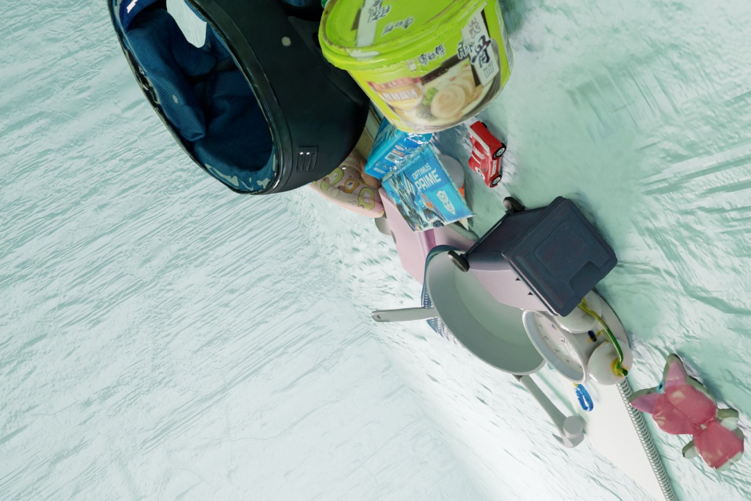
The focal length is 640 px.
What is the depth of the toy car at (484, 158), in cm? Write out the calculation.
Edge pixels: (485, 124), (485, 183)
Real span ≈ 6.2 cm
Span in pixels = 183 − 124 = 59 px
Distance = focal length × real span ÷ span in pixels = 640 × 6.2 ÷ 59 = 67.3 cm
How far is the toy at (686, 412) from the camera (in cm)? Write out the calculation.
Edge pixels: (641, 389), (726, 468)
Real span ≈ 10.6 cm
Span in pixels = √((726 − 641)² + (468 − 389)²) = 116 px
Distance = focal length × real span ÷ span in pixels = 640 × 10.6 ÷ 116 = 58.5 cm
